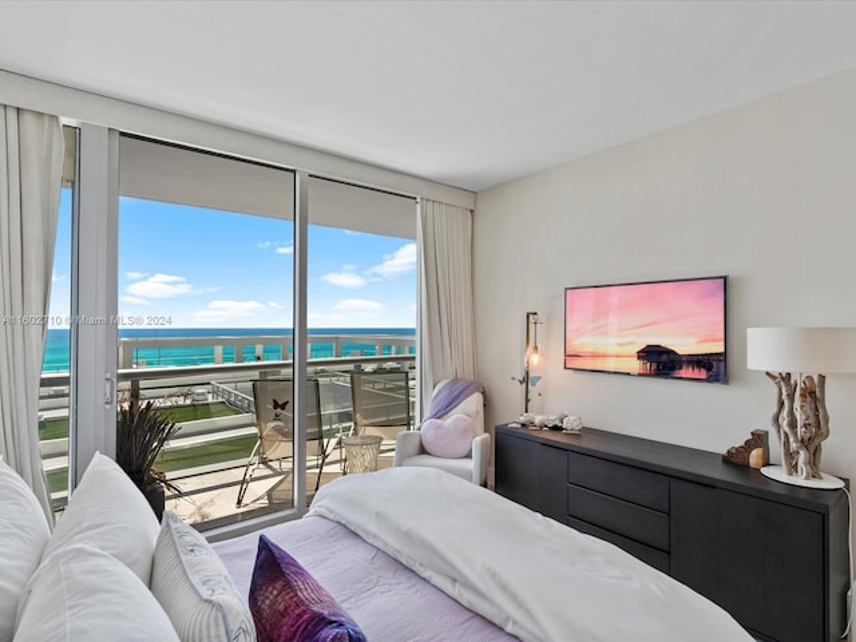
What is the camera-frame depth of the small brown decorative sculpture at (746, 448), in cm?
239.8
